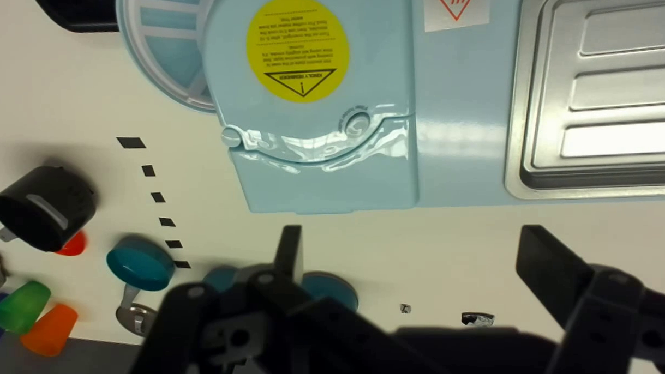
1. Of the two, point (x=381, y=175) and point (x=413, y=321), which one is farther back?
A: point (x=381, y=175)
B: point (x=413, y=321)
B
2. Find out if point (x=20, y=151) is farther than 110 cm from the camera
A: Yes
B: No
B
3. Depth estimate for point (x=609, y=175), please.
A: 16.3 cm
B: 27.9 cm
B
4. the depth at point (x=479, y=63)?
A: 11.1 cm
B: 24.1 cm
B
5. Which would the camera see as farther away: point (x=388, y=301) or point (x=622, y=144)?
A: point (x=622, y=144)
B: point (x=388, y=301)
B
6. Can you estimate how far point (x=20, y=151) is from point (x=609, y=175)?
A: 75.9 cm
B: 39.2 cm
A
